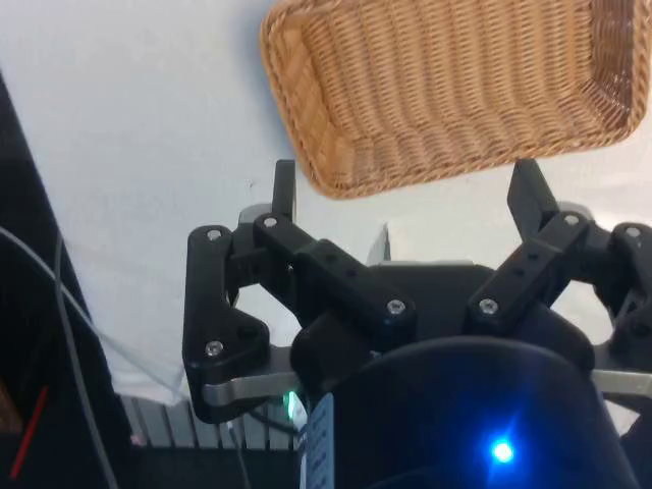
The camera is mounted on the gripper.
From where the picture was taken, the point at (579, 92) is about 56.3 cm away.
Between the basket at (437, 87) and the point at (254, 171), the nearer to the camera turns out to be the basket at (437, 87).
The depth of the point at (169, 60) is 56.5 cm.
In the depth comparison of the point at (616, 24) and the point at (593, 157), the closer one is the point at (616, 24).
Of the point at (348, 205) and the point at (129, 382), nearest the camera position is the point at (348, 205).
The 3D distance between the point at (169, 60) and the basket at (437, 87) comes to 24.4 cm.
